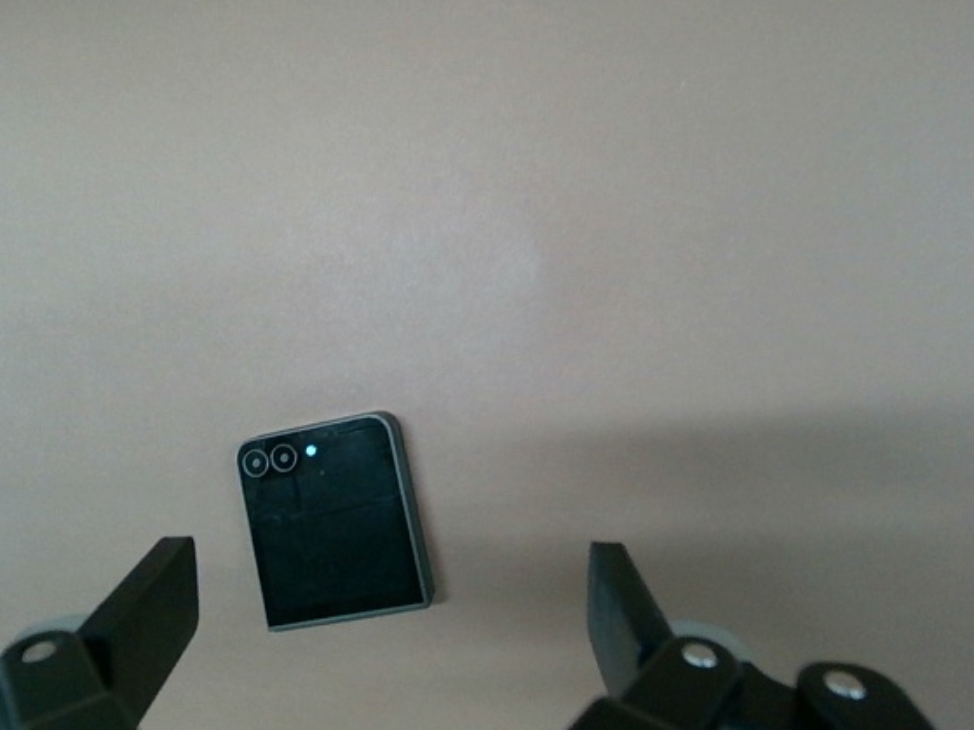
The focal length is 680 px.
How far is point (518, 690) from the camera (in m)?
0.284
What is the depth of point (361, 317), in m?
0.306
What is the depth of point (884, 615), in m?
0.262
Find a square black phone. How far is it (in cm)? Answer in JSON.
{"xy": [340, 554], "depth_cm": 29.3}
